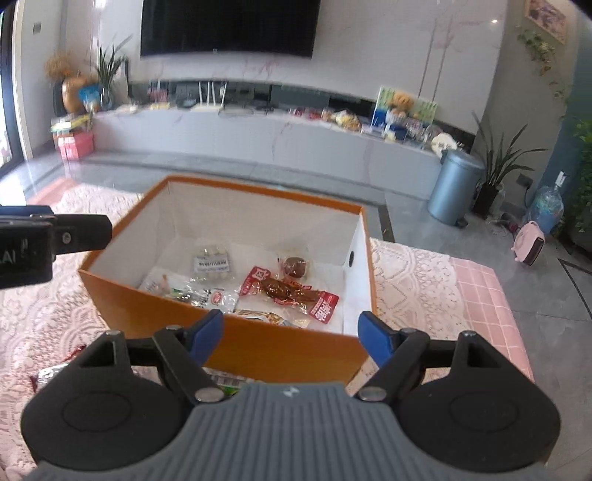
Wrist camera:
Prompt: At what distance from the camera does the grey bin appear? A rough figure will do. Tell me briefly.
Response: Somewhere near 1.3 m.

Prompt: Give a pixel on a white label, and its distance along the optical axis in m.
Response: column 211, row 263, 0.4 m

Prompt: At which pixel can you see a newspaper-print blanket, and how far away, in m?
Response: I can't find the newspaper-print blanket in this picture.

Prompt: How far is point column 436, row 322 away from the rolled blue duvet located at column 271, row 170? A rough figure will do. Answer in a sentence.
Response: I don't see a rolled blue duvet.

